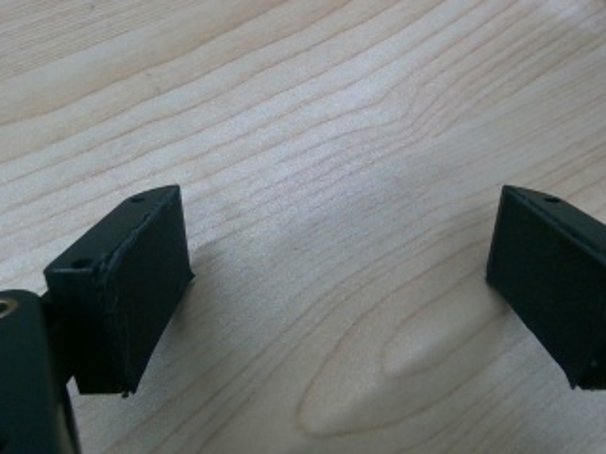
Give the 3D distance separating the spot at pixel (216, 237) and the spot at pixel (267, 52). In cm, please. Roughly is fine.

7

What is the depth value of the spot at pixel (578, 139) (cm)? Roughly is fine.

12

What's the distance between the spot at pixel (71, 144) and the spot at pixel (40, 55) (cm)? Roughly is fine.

4

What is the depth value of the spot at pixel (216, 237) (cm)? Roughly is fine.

11

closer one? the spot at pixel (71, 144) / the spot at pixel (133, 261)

spot at pixel (133, 261)

